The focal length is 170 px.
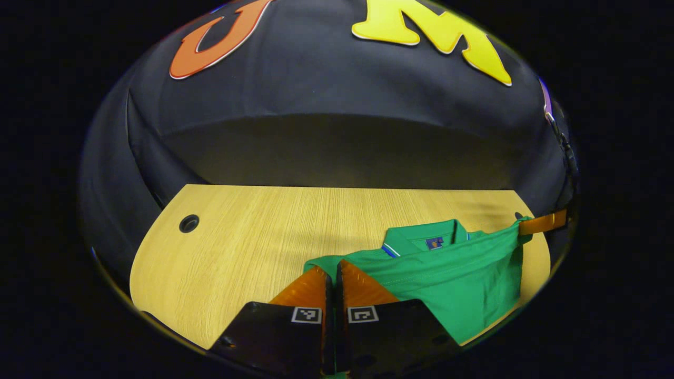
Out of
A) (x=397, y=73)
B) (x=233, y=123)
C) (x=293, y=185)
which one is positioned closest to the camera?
(x=397, y=73)

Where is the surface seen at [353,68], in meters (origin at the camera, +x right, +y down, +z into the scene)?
(0.026, -0.203, 0.178)

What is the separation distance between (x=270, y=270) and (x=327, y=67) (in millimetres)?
335

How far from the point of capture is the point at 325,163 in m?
0.30

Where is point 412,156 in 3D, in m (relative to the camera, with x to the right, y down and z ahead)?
(0.141, -0.077, 0.281)

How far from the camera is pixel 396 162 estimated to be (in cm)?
29.3

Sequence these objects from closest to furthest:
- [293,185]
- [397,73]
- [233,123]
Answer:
1. [397,73]
2. [233,123]
3. [293,185]

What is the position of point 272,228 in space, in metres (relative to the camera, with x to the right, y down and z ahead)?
(-0.104, 0.065, 0.258)

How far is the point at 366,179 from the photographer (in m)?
0.33

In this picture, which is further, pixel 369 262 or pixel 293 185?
pixel 293 185

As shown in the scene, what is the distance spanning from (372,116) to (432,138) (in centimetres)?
11.9

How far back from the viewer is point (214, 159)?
28.5 cm

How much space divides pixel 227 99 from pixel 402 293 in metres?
0.41

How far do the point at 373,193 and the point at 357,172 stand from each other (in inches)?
2.48

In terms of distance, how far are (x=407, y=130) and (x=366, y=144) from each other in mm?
75

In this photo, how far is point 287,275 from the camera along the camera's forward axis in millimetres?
193

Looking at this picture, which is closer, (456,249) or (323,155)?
(456,249)

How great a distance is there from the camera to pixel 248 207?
0.962ft

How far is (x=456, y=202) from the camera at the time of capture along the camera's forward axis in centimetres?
31.8

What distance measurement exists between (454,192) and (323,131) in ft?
1.16

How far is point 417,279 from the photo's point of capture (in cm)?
17.1

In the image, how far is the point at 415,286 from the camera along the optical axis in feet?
0.53
